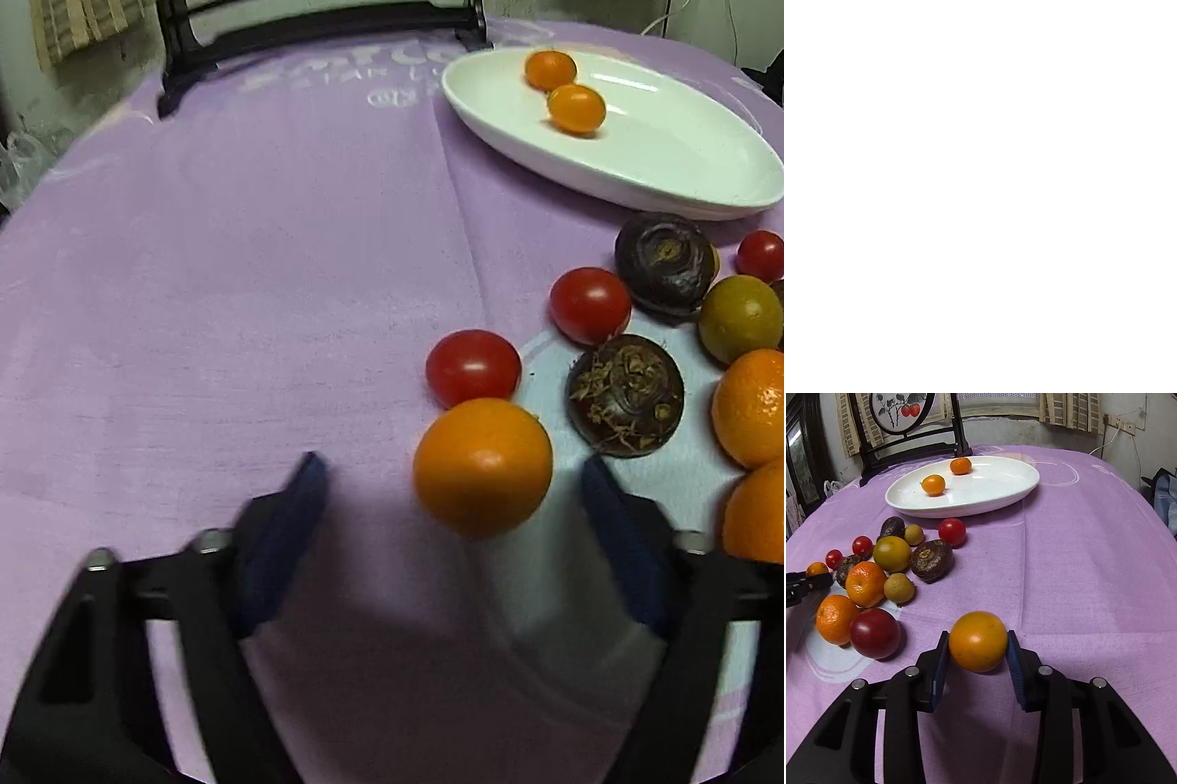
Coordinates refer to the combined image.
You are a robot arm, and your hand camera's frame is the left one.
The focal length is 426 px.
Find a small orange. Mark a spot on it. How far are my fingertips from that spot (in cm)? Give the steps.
Where the fingertips would meet: pixel (450, 456), depth: about 13.1 cm
Small orange: pixel (483, 465), depth: about 9.9 cm
Forward = object depth - fingertip depth = 9.9 - 13.1 = -3.2 cm
Right of the fingertips: about 0.8 cm
Down from the fingertips: about -0.6 cm
Total distance = sqrt(forward^2 + right^2 + down^2) = sqrt((-3.2)^2 + 0.8^2 + (-0.6)^2) = 3.4 cm
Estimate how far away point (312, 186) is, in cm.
21.3
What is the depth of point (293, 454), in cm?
12.9
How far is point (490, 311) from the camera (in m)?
0.17
